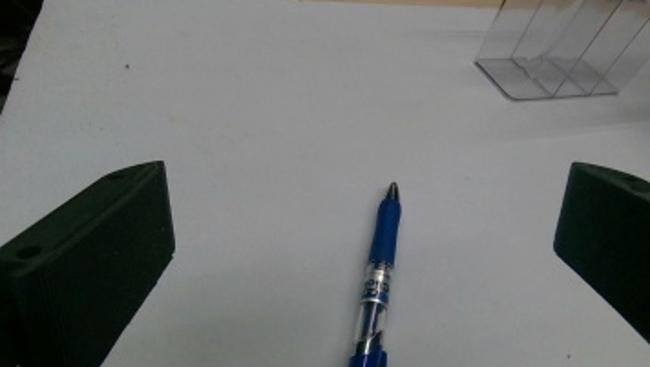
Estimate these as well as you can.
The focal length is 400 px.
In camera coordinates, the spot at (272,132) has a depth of 0.24 m.
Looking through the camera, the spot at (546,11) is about 0.27 m away.
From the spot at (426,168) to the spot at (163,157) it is 0.15 m.
